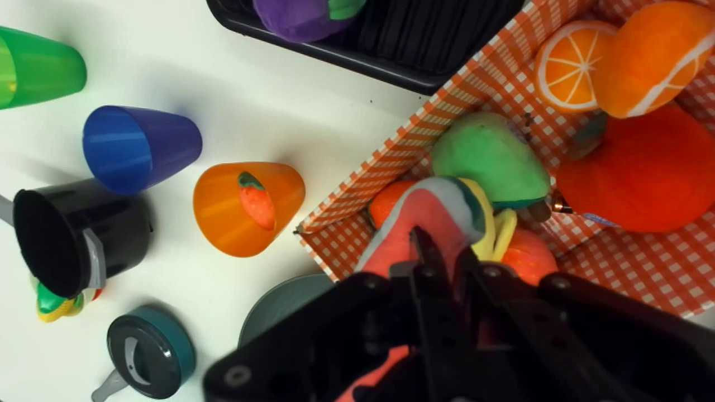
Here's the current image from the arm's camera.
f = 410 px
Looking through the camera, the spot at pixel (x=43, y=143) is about 50 centimeters away.
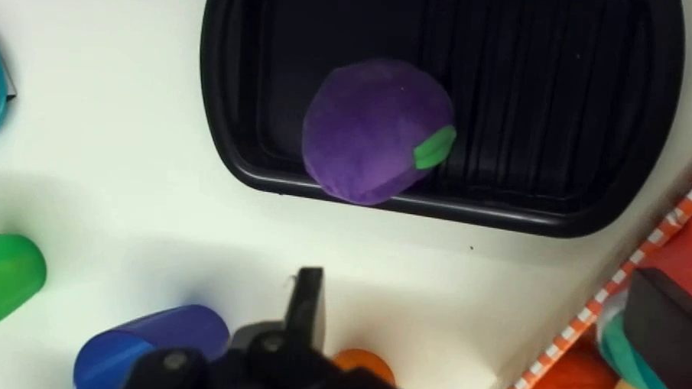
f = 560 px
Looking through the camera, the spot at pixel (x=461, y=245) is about 34 centimeters away.
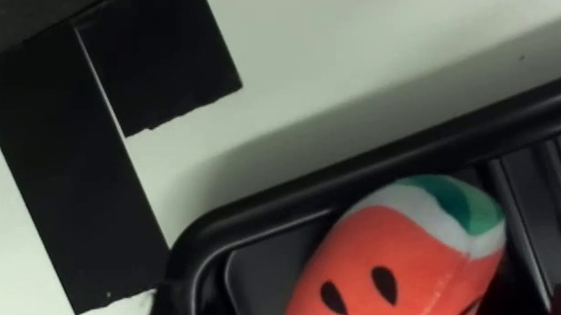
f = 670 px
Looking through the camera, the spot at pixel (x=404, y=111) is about 24 centimeters away.
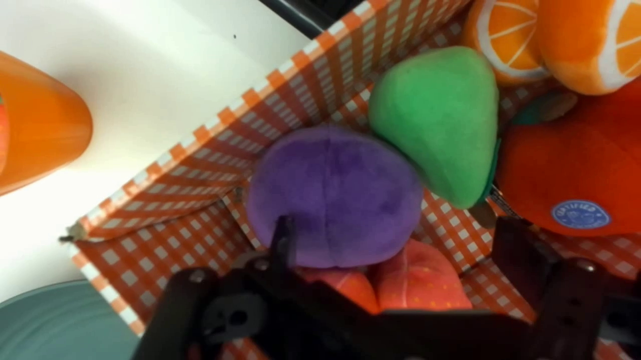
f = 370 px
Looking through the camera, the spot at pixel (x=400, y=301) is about 19 centimeters away.
